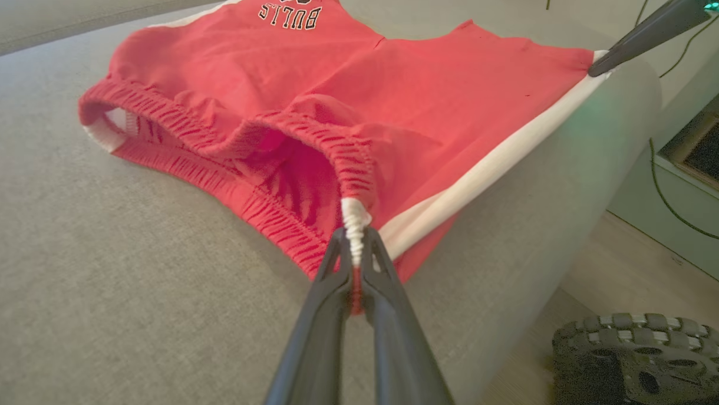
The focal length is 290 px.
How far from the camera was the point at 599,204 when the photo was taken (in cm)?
23.6

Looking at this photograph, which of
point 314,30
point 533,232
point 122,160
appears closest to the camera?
point 122,160

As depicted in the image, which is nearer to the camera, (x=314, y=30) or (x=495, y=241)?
(x=495, y=241)

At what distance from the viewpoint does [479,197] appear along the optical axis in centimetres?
19.8

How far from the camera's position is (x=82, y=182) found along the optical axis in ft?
0.498

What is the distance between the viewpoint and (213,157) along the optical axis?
14.5cm

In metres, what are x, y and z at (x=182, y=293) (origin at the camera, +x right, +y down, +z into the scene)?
(-0.082, 0.042, 0.129)

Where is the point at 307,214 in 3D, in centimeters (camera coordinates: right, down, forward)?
(-2.6, 0.6, 14.2)

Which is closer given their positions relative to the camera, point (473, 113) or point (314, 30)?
point (473, 113)

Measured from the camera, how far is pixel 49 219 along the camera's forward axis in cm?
13.7

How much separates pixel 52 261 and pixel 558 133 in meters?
0.363

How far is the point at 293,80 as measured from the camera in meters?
0.204

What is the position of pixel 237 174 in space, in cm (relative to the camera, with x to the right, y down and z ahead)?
(-6.5, -1.5, 15.2)

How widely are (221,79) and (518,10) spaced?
0.477m

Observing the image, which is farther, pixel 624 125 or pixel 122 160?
pixel 624 125

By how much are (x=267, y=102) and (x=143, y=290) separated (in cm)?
12.4

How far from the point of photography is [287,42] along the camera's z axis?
238mm

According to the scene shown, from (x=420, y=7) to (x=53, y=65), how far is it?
1.320 ft

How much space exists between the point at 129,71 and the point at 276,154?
10.0 centimetres

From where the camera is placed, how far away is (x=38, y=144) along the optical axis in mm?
165

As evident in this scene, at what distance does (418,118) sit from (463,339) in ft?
0.474

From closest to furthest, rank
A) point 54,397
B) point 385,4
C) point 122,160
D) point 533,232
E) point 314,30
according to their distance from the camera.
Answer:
point 54,397 < point 122,160 < point 533,232 < point 314,30 < point 385,4

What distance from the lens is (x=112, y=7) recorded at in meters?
0.424
